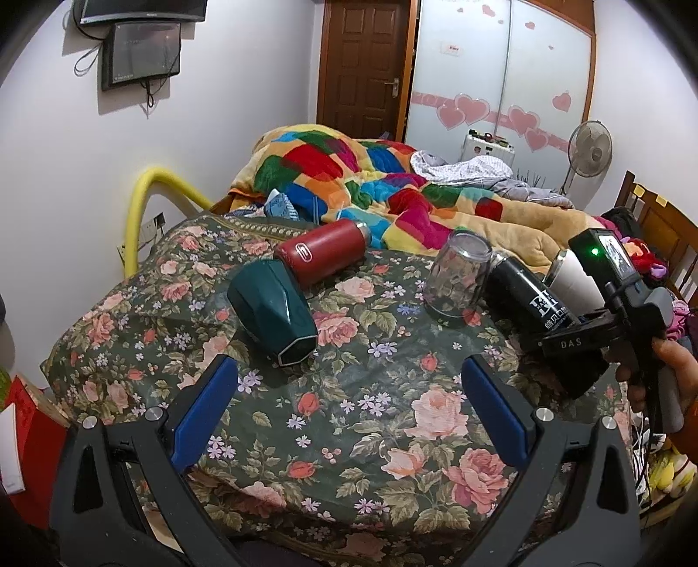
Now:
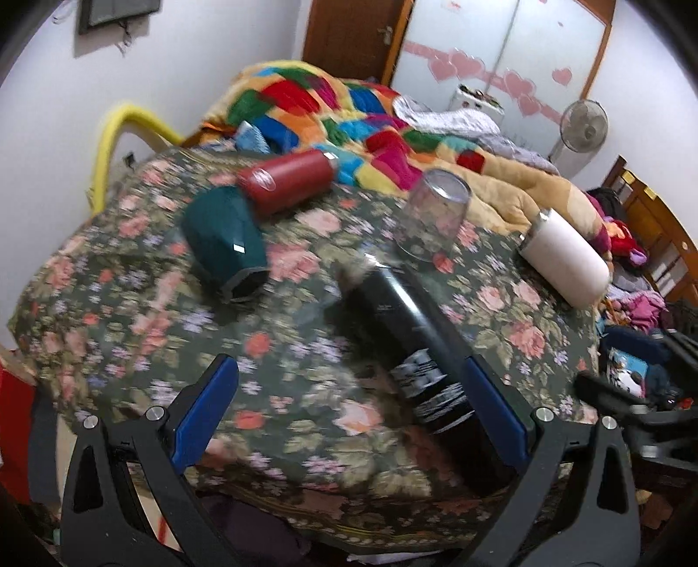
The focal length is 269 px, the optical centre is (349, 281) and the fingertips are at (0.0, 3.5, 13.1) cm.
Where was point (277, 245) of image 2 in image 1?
[319, 312]
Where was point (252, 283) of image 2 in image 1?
[300, 349]
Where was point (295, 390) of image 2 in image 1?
[343, 442]
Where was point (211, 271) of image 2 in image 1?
[260, 338]
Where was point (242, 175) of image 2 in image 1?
[282, 248]
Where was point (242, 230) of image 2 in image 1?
[287, 300]
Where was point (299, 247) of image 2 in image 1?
[340, 314]
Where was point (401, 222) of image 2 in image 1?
[430, 283]
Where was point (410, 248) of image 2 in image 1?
[440, 307]
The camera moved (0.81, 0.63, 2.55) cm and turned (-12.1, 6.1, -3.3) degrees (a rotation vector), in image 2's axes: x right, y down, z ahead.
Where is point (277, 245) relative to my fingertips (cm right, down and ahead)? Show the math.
Match in image 1: (319, 312)
Lens distortion: too large to triangulate
Estimated depth ≈ 26.8 cm
Right of the camera ≈ -7.4 cm
Down from the camera ≈ -3.7 cm
Offset = (right, down, depth) - fingertips = (-7.4, -3.7, 26.8) - (0.0, 3.5, 13.1) = (-7.4, -7.2, 13.7) cm
Would closing now pinch that exact spot? no
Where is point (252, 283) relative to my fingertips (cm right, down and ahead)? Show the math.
Match in image 1: (300, 349)
Lens distortion: too large to triangulate
Estimated depth ≈ 20.4 cm
Right of the camera ≈ -7.7 cm
Down from the camera ≈ 0.2 cm
Offset = (right, down, depth) - fingertips = (-7.7, 0.2, 20.4) - (0.0, 3.5, 13.1) = (-7.7, -3.3, 7.3) cm
Would closing now pinch that exact spot? no
